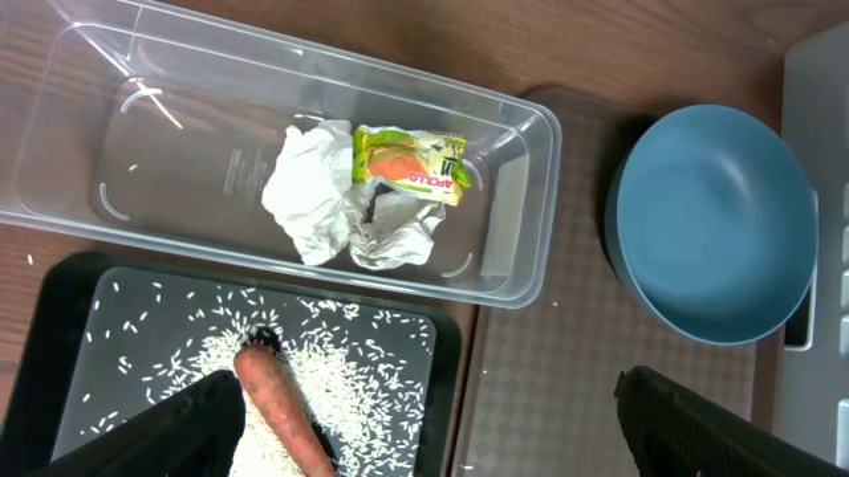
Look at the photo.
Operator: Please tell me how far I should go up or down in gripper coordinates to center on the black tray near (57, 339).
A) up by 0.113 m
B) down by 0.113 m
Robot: B) down by 0.113 m
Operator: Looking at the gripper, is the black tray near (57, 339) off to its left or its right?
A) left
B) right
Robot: A) left
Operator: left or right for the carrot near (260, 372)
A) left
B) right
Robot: A) left
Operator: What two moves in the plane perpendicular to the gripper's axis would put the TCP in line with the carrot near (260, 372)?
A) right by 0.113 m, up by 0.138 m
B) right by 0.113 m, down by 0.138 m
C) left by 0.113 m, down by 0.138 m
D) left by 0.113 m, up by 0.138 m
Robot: C) left by 0.113 m, down by 0.138 m
